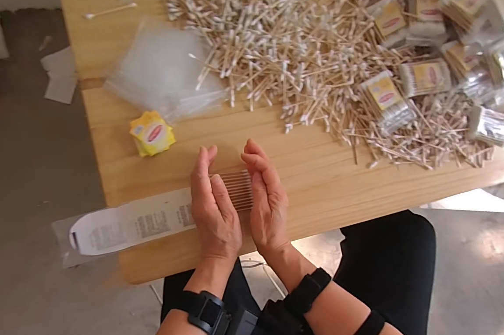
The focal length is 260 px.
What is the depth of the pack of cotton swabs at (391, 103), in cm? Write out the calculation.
Edge pixels: (372, 77), (400, 127)
True size ≈ 9.4 cm
Size in pixels = √((400 - 372)² + (127 - 77)²) = 57 px
Distance from the camera = focal length · true size / size in pixels = 260 · 9.4 / 57 = 42.9 cm
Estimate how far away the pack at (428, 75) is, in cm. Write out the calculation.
Edge pixels: (401, 80), (450, 72)
True size ≈ 8.2 cm
Size in pixels = √((450 - 401)² + (80 - 72)²) = 50 px
Distance from the camera = focal length · true size / size in pixels = 260 · 8.2 / 50 = 42.6 cm
